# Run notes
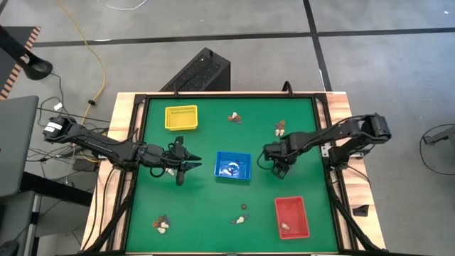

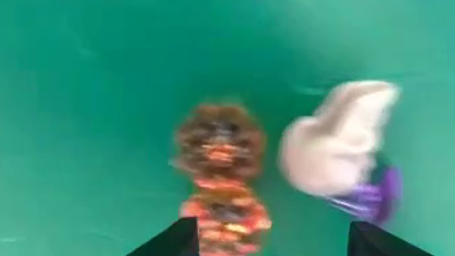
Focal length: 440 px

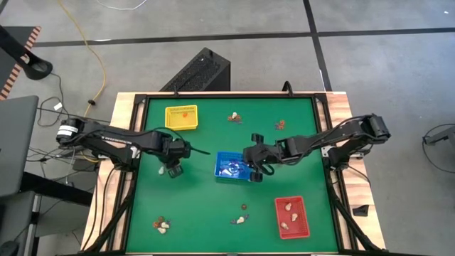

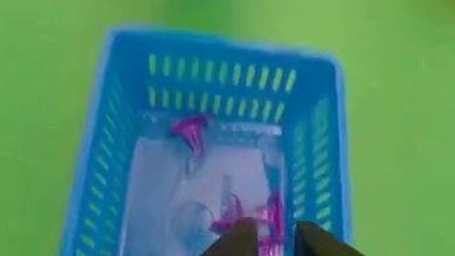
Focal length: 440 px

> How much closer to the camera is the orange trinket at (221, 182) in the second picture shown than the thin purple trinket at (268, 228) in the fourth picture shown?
0.115 meters.
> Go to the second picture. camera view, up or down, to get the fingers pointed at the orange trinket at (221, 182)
Up.
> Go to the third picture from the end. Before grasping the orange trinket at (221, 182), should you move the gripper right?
No.
